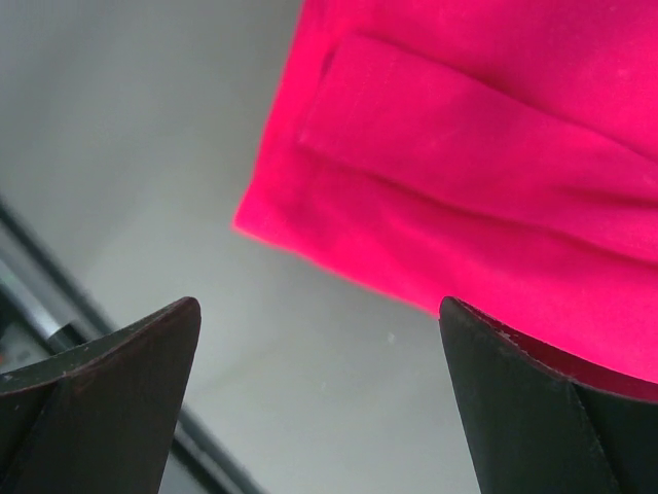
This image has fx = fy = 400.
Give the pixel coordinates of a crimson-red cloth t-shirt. (463, 154)
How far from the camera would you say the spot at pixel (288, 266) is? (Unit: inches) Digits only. 8.2
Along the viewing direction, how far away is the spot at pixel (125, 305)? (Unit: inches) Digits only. 9.5
